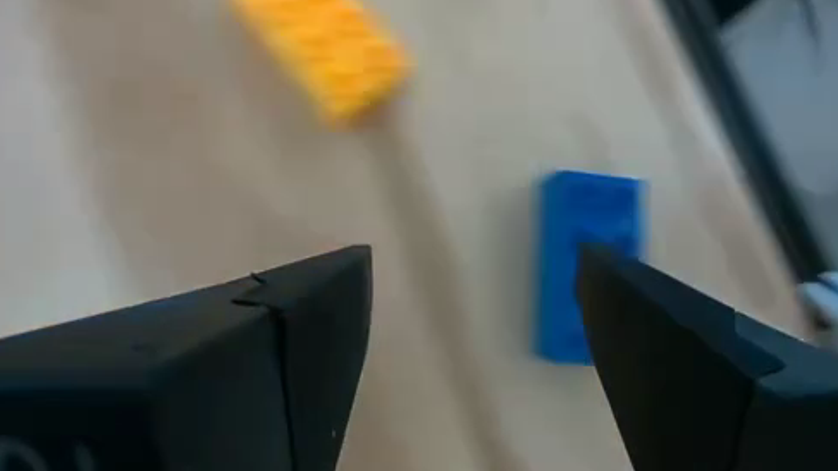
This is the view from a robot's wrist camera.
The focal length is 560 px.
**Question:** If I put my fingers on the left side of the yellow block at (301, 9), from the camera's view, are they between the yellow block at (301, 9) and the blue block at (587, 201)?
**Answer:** No.

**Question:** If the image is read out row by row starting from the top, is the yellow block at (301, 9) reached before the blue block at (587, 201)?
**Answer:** Yes.

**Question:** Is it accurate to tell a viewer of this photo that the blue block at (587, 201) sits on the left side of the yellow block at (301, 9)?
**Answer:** No.

